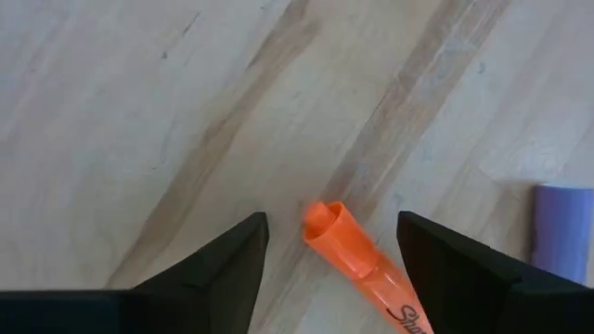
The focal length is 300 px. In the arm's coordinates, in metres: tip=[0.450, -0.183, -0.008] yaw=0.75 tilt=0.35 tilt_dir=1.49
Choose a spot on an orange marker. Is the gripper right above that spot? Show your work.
Orange marker: pixel (357, 260)
Going straight down, the gripper lands at: (327, 222)
Error right in the picture ≈ 0.005 m
Error up in the picture ≈ -0.009 m
Picture right, in the arm's axes = (cos(yaw), sin(yaw)) = (cos(0.75), sin(0.75)) = (0.732, 0.682)
Picture up, in the arm's axes = (-sin(yaw), cos(yaw)) = (-0.682, 0.732)
Move = error right × picture right + error up × picture up = 0.005 × (0.732, 0.682) + (-0.009) × (-0.682, 0.732) = (0.010, -0.003) m
Goal = tip + move = (0.450, -0.183) + (0.010, -0.003) = (0.460, -0.186) m
Distance to move = √(0.010² + (-0.003)²) = 0.010 m
Lined up (within 0.02 m)? 0.010 < 0.02, so yes
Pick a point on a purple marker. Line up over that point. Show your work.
Purple marker: pixel (561, 231)
Going straight down, the gripper lands at: (327, 222)
Error right in the picture ≈ 0.094 m
Error up in the picture ≈ -0.007 m
Picture right, in the arm's axes = (cos(yaw), sin(yaw)) = (cos(0.75), sin(0.75)) = (0.732, 0.682)
Picture up, in the arm's axes = (-sin(yaw), cos(yaw)) = (-0.682, 0.732)
Move = error right × picture right + error up × picture up = 0.094 × (0.732, 0.682) + (-0.007) × (-0.682, 0.732) = (0.074, 0.059) m
Goal = tip + move = (0.450, -0.183) + (0.074, 0.059) = (0.524, -0.124) m
Distance to move = √(0.074² + 0.059²) = 0.095 m
Lined up before the move (within 0.02 m)? 0.095 ≥ 0.02, so no
